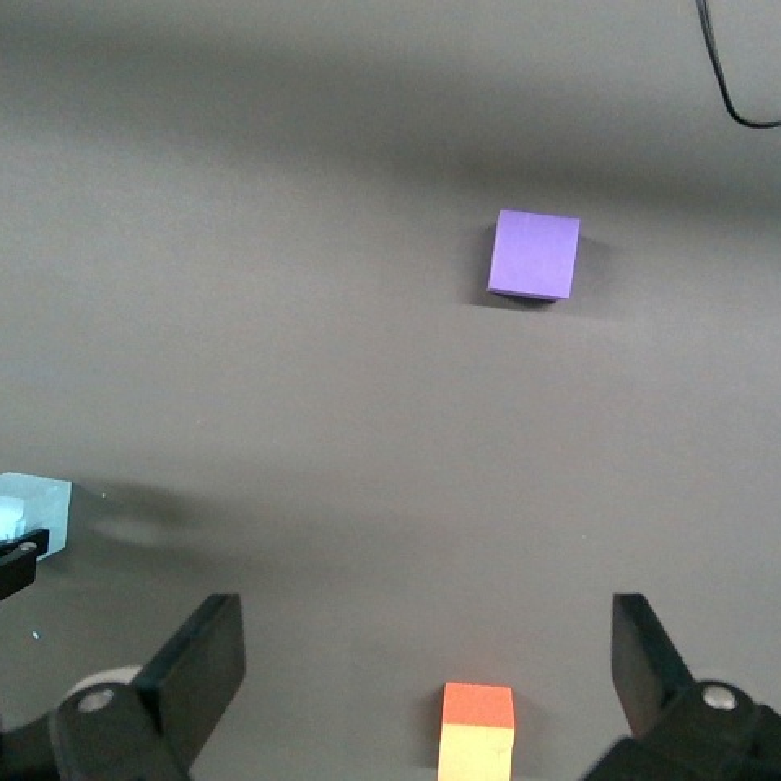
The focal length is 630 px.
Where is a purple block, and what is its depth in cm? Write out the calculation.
Pixel: (534, 253)
Edges: (491, 250), (575, 262)
Size in pixels = sqrt((575 - 491)^2 + (262 - 250)^2) = 85 px
True size: about 6.4 cm
Distance from the camera = focal length * true size / size in pixels = 630 * 6.4 / 85 = 47.4 cm
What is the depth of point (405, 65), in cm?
52.1
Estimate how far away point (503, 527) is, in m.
0.555
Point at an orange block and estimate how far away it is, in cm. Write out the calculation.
Pixel: (479, 723)
Edges: (440, 731), (514, 731)
Size in pixels = 514 - 440 = 74 px
True size: about 6.1 cm
Distance from the camera = focal length * true size / size in pixels = 630 * 6.1 / 74 = 51.9 cm
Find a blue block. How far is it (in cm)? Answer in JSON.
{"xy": [12, 508], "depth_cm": 50.4}
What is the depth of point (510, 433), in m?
0.548
